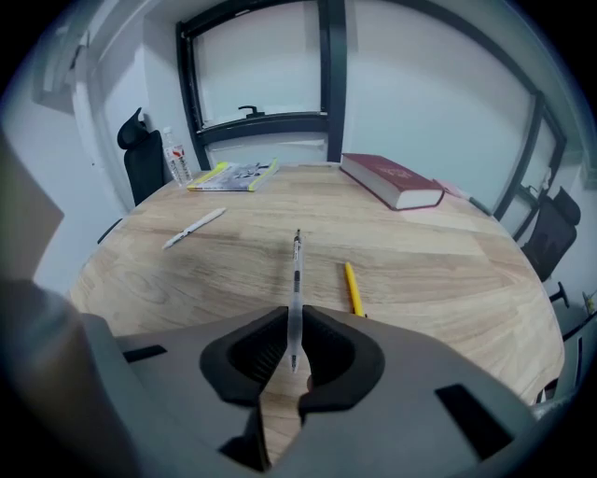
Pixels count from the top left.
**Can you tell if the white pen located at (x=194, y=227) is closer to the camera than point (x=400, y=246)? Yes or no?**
no

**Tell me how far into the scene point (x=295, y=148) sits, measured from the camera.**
It's 0.792 m away.

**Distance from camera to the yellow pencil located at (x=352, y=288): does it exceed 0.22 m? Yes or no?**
no

